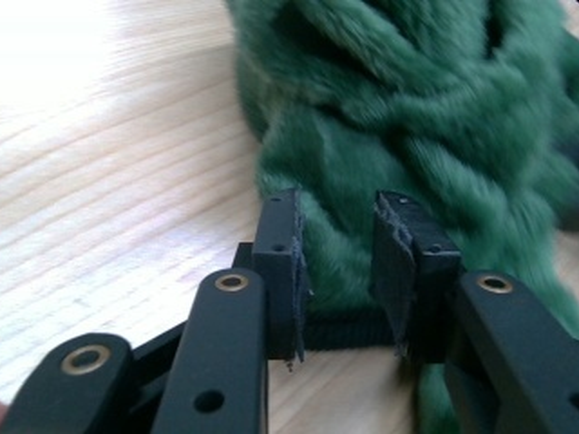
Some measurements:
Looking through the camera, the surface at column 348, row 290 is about 10.3 centimetres away.
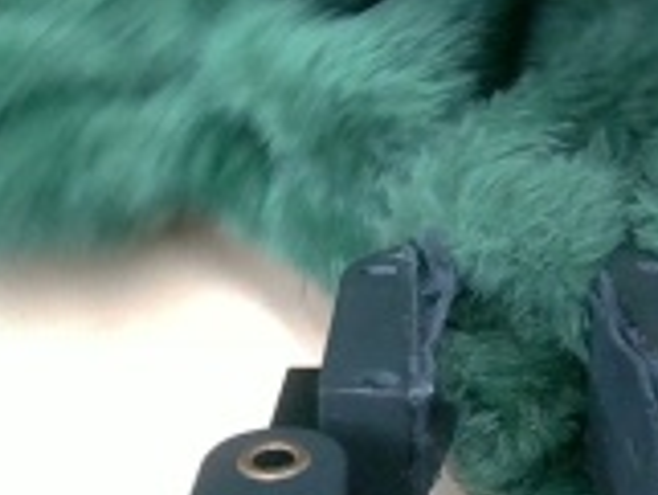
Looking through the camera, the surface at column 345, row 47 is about 10.5 centimetres away.
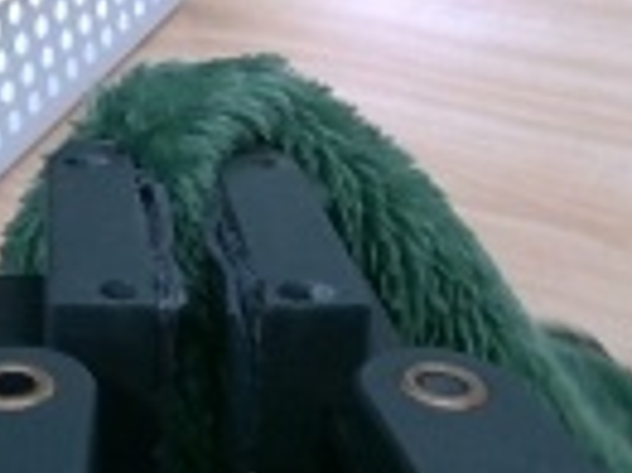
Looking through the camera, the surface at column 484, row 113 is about 46.7 centimetres away.
